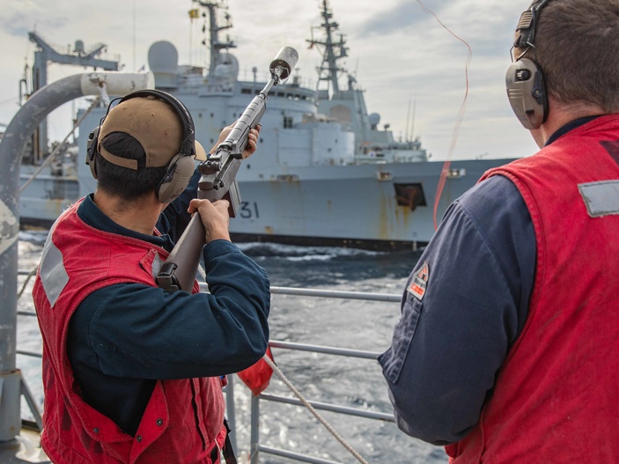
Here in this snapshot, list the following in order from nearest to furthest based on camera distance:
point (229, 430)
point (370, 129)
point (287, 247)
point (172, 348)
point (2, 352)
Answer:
point (172, 348)
point (229, 430)
point (2, 352)
point (287, 247)
point (370, 129)

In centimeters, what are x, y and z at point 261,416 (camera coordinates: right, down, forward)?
(-57, 226, 713)

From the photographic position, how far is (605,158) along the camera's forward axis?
3.19 feet

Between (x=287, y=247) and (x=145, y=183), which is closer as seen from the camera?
(x=145, y=183)

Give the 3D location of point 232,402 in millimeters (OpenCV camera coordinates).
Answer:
(-359, 799, 2737)

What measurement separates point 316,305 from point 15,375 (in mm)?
9890

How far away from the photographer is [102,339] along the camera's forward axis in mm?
1257

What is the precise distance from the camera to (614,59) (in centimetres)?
103

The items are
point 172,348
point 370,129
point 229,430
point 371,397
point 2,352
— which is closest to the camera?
point 172,348

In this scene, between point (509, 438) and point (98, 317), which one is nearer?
point (509, 438)

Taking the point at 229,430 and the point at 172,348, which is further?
the point at 229,430

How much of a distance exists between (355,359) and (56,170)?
2412cm

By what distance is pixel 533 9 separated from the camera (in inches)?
42.6

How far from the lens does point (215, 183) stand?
4.86ft

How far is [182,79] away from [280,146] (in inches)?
204

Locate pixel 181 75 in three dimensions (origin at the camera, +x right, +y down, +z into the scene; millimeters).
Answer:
(-5387, -6652, 24300)

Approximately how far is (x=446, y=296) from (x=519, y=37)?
543mm

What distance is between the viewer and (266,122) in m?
23.2

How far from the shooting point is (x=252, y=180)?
21.5m

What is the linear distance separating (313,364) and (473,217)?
8.14 m

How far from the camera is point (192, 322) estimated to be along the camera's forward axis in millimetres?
1218

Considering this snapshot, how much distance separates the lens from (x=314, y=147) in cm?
2376

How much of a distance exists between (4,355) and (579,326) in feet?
10.3
